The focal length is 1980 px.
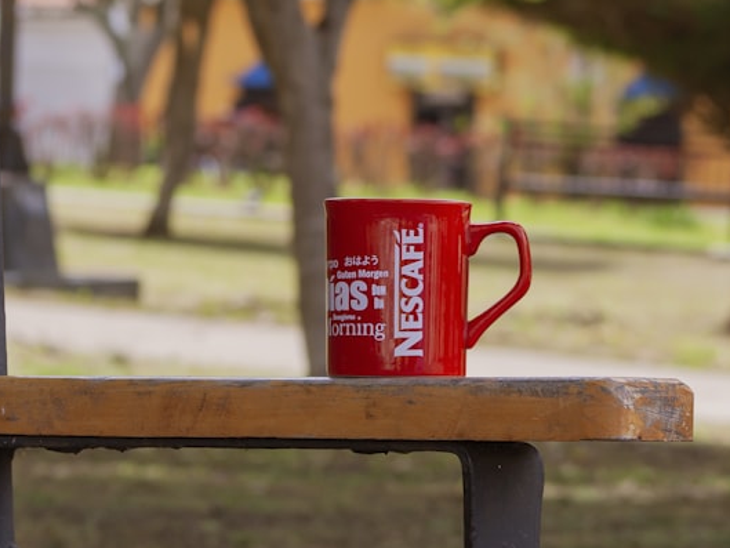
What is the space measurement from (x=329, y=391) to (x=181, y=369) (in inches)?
301

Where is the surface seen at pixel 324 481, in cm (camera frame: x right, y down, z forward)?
(-13, 68, 655)

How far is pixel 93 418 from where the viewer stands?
1.55 meters

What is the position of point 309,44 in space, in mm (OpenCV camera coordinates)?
(-208, -865, 7495)

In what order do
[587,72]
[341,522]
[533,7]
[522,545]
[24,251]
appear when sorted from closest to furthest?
[522,545]
[341,522]
[24,251]
[533,7]
[587,72]

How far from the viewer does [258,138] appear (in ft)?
87.7

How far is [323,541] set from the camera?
17.3 feet

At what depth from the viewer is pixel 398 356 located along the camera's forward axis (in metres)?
1.61

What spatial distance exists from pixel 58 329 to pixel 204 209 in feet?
41.7

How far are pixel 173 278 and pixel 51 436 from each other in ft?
41.5

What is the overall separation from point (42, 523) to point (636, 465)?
8.82 ft

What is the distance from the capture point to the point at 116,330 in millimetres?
10670

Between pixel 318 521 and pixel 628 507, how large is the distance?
1.09 metres

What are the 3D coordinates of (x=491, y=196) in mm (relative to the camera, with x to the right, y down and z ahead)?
(1702, -1036, 26551)

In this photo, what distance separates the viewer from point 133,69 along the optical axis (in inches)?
1220

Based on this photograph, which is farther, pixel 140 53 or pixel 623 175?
pixel 140 53

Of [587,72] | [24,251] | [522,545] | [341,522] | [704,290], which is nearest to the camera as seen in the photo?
[522,545]

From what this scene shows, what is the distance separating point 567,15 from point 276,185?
4.54m

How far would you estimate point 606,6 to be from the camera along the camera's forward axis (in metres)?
25.5

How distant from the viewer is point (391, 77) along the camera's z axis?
35.7 m

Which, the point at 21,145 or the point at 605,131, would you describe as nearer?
the point at 21,145

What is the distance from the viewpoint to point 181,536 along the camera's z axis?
5.19 metres

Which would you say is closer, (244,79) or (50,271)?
(50,271)
